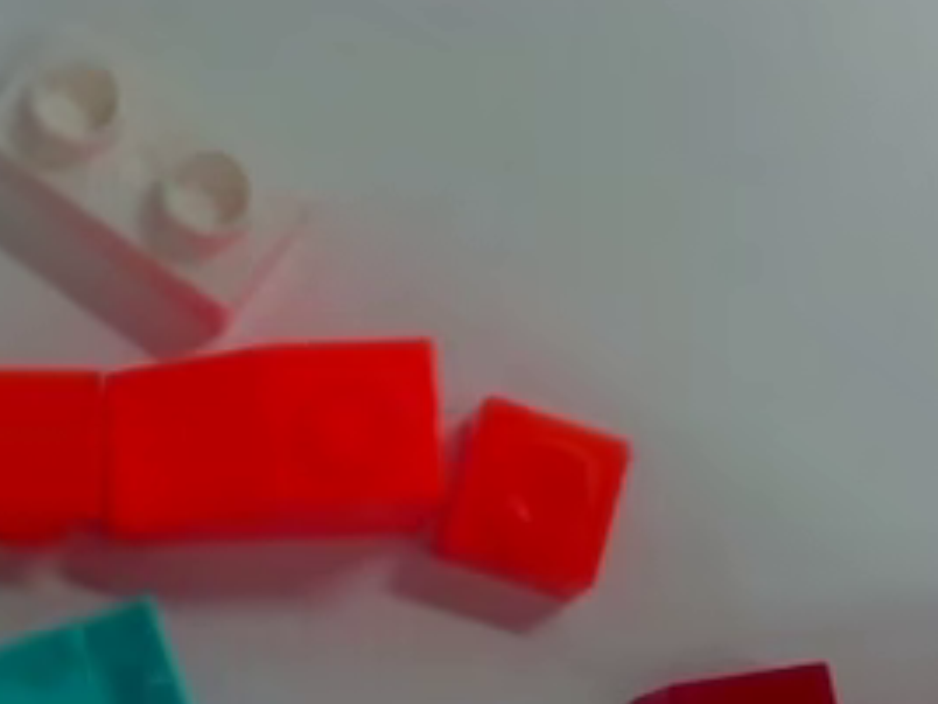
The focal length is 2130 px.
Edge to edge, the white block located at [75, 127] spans 0.015m.
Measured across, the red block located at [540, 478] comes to 0.015m.
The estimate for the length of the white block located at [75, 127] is 0.032m.
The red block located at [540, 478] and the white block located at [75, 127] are 0.057m apart.
